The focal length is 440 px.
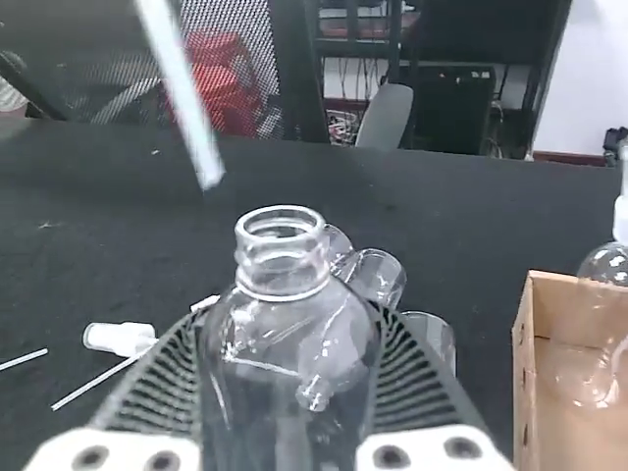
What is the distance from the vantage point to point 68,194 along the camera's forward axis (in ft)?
1.467

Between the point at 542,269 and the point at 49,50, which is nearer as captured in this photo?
the point at 542,269

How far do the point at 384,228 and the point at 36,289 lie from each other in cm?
27.4

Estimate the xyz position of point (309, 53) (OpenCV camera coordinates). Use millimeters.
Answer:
(1, -189, 473)

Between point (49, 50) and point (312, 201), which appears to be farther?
point (49, 50)

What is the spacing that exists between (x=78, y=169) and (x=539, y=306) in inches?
18.07

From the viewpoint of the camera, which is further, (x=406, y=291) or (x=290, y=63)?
(x=290, y=63)

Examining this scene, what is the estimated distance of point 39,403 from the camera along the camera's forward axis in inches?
10.60

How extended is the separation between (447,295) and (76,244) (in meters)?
0.305

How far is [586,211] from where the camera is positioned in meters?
0.344

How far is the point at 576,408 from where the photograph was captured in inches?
9.33

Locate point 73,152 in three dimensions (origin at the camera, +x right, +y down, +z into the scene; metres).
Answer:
(-0.273, -0.091, 0.516)

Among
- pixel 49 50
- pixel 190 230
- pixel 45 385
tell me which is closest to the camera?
pixel 45 385

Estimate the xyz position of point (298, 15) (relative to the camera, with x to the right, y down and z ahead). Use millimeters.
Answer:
(-10, -215, 443)

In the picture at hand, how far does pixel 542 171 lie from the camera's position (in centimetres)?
38.8

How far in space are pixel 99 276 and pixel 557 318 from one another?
31.9cm

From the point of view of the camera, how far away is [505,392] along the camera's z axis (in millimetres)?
246

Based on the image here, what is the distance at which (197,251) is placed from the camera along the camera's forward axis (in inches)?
14.03

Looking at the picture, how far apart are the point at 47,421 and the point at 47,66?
1.576 ft

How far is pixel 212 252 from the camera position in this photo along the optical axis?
0.354 m

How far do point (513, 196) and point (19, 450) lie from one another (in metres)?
0.382

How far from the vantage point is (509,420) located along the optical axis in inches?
9.24

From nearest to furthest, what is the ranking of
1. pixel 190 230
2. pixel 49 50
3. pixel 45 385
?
pixel 45 385 < pixel 190 230 < pixel 49 50
